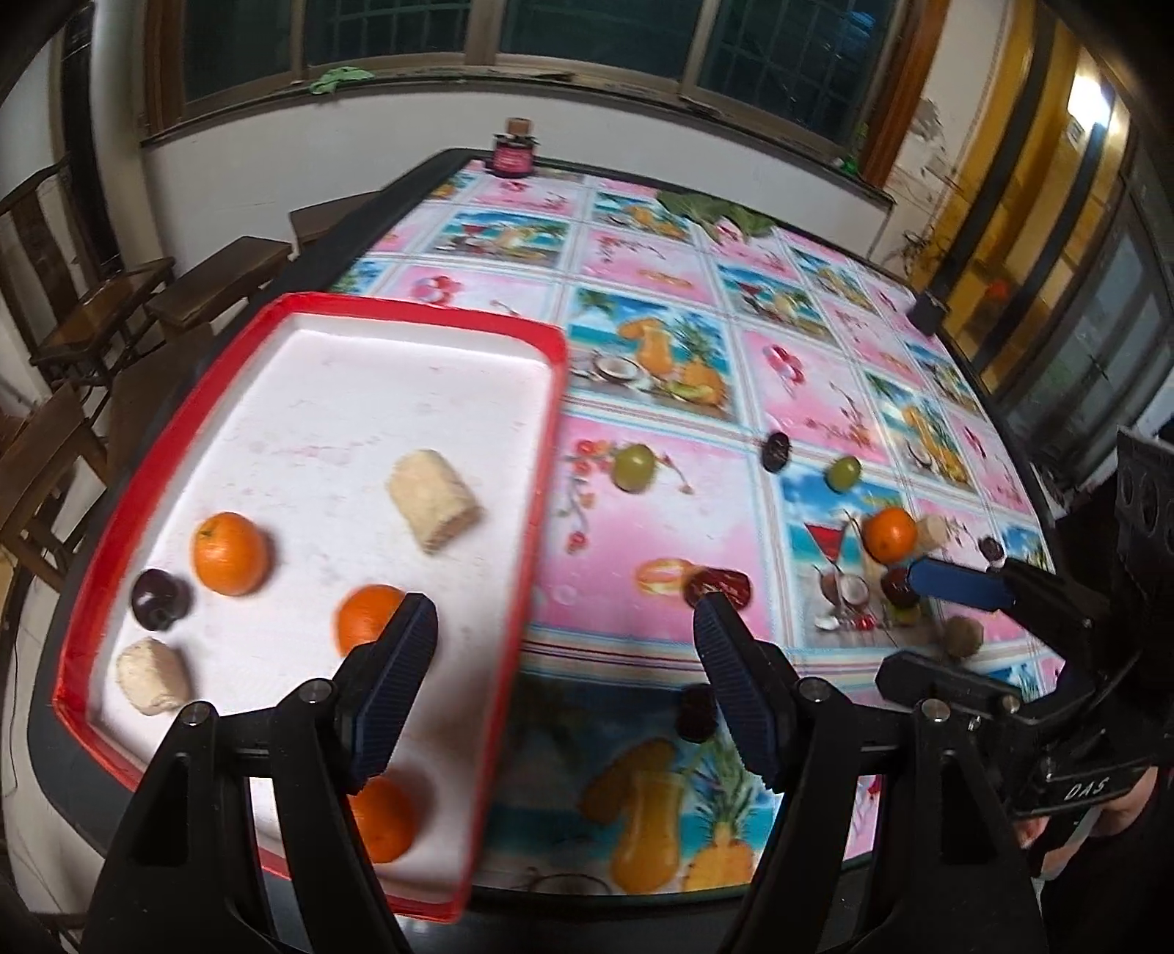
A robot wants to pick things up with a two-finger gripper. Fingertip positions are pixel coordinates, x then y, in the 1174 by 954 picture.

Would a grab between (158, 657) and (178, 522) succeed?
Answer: No

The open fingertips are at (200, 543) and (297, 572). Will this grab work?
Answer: Yes

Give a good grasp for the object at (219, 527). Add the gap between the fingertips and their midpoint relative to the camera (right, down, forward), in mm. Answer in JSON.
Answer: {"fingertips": [[201, 613], [280, 522]], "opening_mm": 60, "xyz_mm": [-148, 39, 164]}

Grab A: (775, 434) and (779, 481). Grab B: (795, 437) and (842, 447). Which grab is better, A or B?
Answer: A

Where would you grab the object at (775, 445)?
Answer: [[747, 448], [796, 462]]

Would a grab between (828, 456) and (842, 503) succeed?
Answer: Yes

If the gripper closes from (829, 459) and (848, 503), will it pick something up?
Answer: Yes

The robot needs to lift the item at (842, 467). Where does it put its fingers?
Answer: [[817, 457], [859, 502]]

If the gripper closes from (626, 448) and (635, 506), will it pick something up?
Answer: Yes

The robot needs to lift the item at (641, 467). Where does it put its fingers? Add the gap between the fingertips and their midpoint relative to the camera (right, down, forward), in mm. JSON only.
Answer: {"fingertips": [[594, 435], [666, 522]], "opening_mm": 63, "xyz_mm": [34, -2, 235]}

